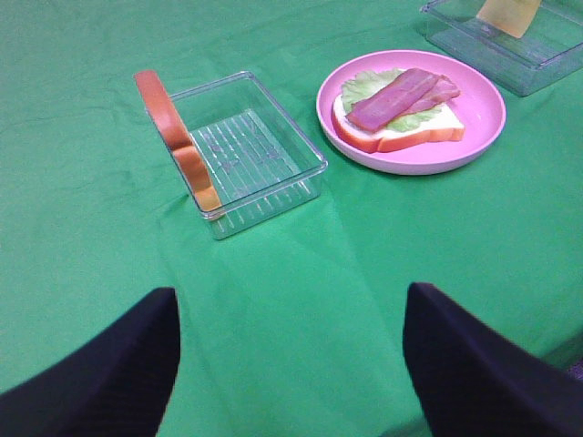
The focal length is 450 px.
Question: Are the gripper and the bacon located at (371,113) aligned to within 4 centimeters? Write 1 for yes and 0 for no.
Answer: 0

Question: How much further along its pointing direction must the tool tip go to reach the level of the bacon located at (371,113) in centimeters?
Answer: The bacon located at (371,113) is 40.0 centimeters ahead.

